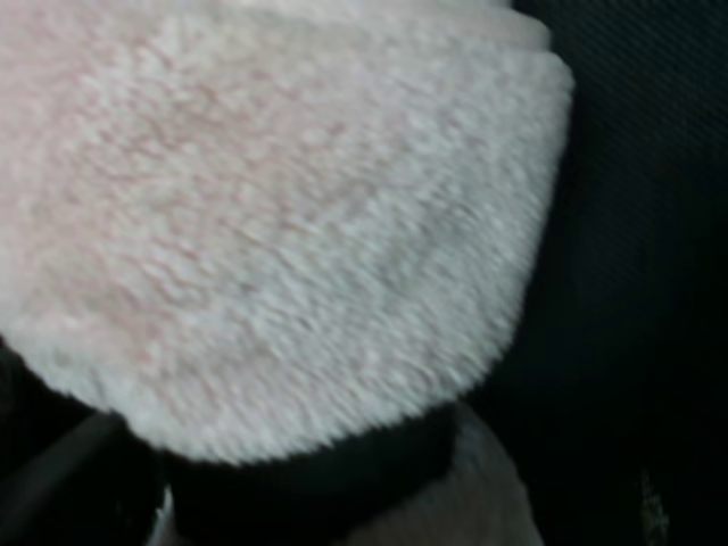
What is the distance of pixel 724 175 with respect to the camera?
0.163 metres
